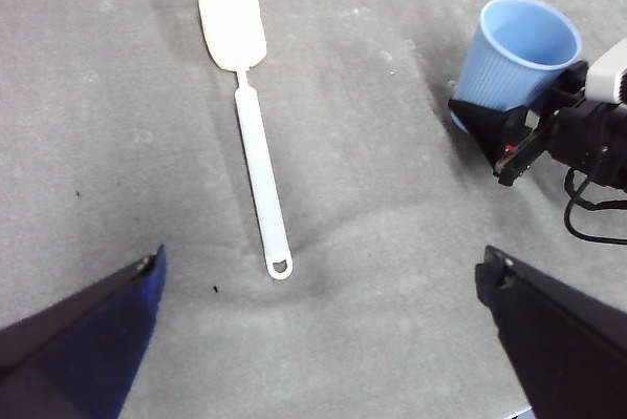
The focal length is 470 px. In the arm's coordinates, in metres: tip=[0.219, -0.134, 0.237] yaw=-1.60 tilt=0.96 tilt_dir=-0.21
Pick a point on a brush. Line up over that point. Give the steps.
Brush: at (256, 162)
Going straight down, the gripper lands at: (239, 392)
Gap right in the picture ≈ -0.006 m (as if seen from straight overhead; perspective puts the point's pixel right of the landing spot)
Gap up in the picture ≈ 0.164 m
Picture right, in the arm's axes = (cos(yaw), sin(yaw)) = (cos(-1.60), sin(-1.60)) = (-0.029, -1.000)
Picture up, in the arm's axes = (-sin(yaw), cos(yaw)) = (1.000, -0.029)
Move = gap right × picture right + gap up × picture up = -0.006 × (-0.029, -1.000) + 0.164 × (1.000, -0.029) = (0.164, 0.001) m
Target = tip + move = (0.219, -0.134) + (0.164, 0.001) = (0.383, -0.133) m
Length of the move = √(0.164² + 0.001²) = 0.164 m
Lined up before moving (within 0.02 m)? 0.164 ≥ 0.02, so no
